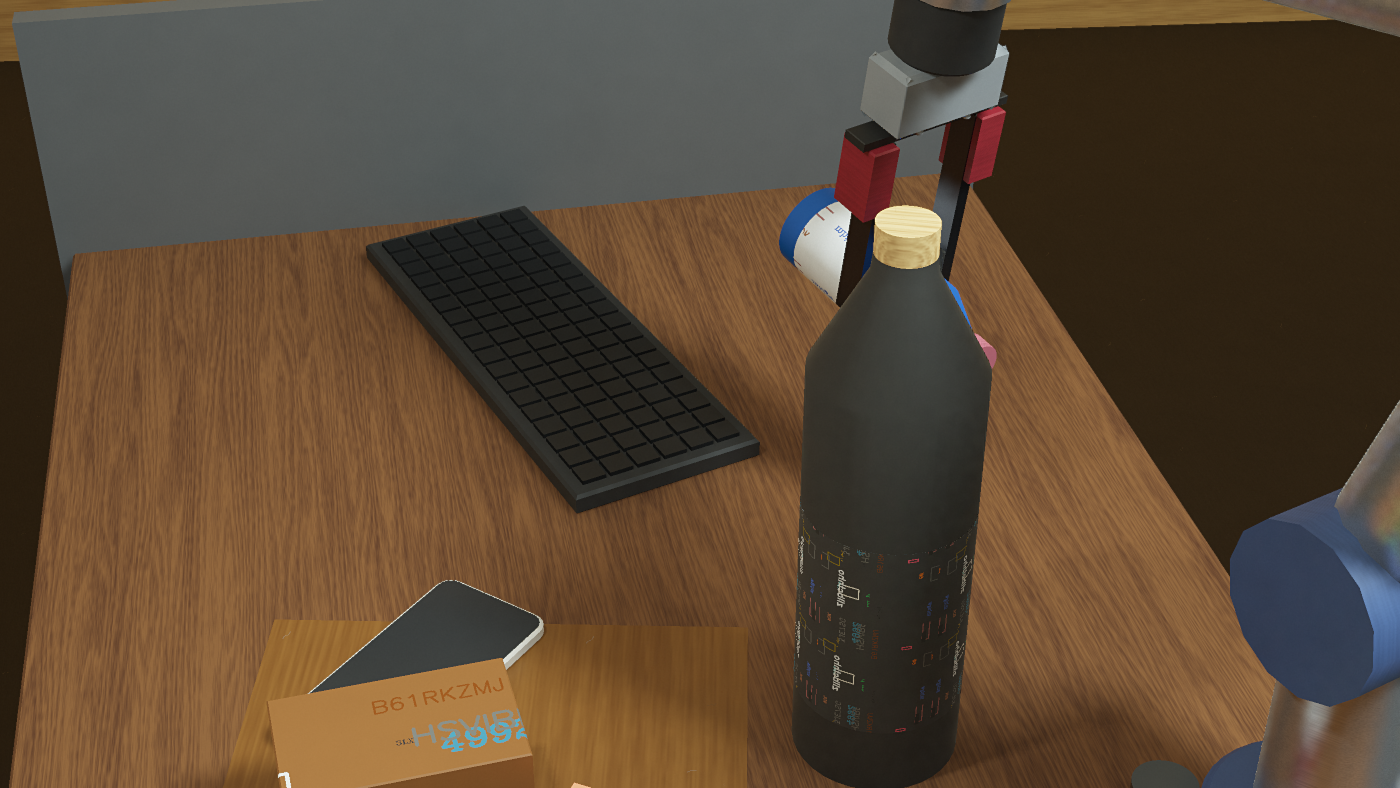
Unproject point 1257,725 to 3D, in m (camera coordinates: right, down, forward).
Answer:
(0.300, 0.178, 1.079)

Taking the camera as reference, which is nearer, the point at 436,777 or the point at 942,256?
the point at 436,777

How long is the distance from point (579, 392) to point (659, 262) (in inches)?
8.13

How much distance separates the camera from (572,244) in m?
1.514

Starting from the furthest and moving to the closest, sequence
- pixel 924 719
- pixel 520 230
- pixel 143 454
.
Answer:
pixel 520 230
pixel 143 454
pixel 924 719

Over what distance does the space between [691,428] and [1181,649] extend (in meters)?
0.339

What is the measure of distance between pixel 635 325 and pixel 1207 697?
1.593 feet

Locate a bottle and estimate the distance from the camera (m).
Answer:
(888,517), 0.940 m

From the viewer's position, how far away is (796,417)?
132.2 cm

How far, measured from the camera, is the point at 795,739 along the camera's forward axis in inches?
41.87

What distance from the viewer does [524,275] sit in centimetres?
144.8

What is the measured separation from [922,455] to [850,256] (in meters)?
0.248

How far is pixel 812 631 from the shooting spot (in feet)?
3.297

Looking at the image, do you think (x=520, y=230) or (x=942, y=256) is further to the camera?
(x=520, y=230)

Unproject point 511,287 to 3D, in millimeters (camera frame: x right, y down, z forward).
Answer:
(-134, -76, 1428)

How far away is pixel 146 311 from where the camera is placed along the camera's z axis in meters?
1.432

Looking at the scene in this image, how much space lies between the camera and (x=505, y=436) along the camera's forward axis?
1.304 metres

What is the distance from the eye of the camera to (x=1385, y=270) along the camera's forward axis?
2.788 metres
